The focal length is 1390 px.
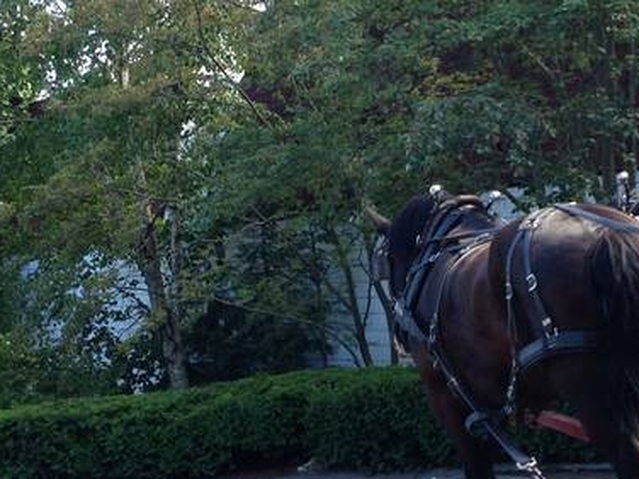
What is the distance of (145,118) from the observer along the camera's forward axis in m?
13.3

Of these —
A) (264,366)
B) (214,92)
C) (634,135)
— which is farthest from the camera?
(264,366)

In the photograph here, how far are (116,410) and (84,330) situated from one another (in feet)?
7.37

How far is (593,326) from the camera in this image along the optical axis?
577 centimetres

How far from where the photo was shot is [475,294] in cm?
654

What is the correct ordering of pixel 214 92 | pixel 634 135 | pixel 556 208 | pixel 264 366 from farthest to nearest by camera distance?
pixel 264 366
pixel 214 92
pixel 634 135
pixel 556 208

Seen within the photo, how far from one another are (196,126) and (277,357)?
143 inches

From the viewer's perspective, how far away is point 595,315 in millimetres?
5762

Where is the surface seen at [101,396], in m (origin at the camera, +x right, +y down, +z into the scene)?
(-2.27, 1.65, 14.86)

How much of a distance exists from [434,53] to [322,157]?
56.1 inches

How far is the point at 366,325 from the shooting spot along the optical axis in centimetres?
1496

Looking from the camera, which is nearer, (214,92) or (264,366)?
(214,92)

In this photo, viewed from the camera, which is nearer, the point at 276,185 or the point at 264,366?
the point at 276,185

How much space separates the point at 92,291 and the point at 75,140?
59.7 inches

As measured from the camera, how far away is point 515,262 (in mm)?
6095

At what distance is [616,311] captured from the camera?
5700 mm

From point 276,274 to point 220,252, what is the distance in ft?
2.43

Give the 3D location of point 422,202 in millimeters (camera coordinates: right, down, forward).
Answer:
(562, -199, 7605)

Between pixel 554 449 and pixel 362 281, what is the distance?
5.74m

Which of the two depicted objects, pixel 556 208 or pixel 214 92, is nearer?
pixel 556 208

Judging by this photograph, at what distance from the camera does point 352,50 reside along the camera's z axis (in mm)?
10465

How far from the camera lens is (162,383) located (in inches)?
646

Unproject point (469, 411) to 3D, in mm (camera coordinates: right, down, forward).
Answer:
(756, 869, 6960)
